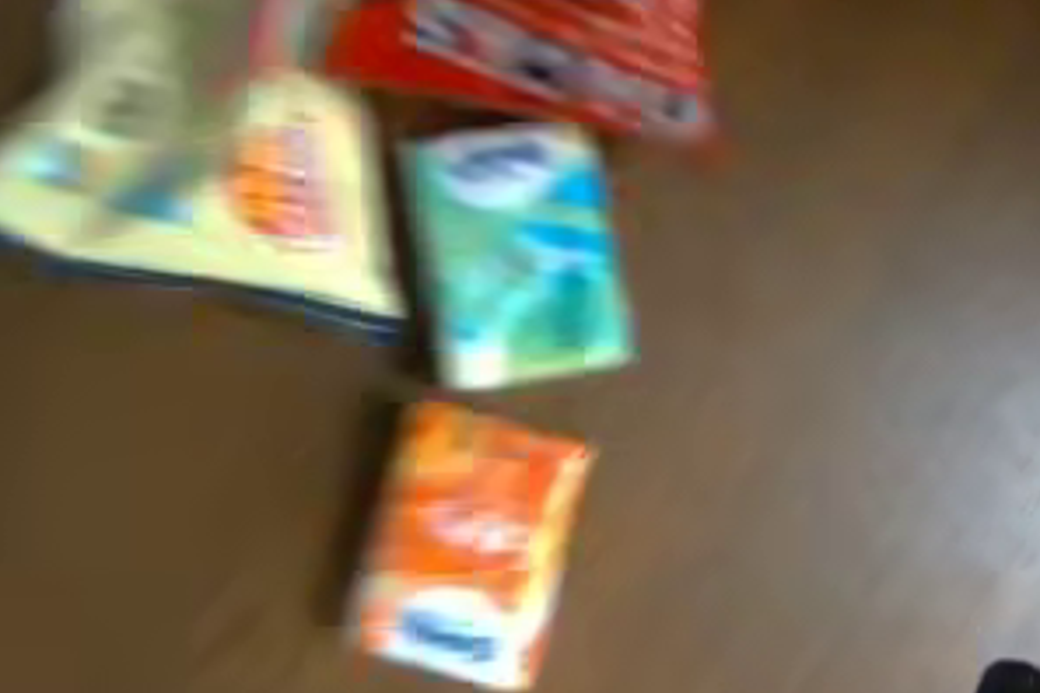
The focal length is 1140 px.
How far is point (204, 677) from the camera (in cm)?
34.0
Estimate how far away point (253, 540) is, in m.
0.342
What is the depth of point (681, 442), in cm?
34.0
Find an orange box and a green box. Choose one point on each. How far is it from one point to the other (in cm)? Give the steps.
Orange box: at (474, 544), depth ≈ 33.2 cm
Green box: at (516, 250), depth ≈ 33.4 cm
Offset in the image plane ≈ 8.7 cm
Depth offset = 33.4 − 33.2 = 0.2 cm
Straight-line distance = √(offset in the image plane² + depth offset²) = √(8.7² + 0.2²) = 8.7 cm
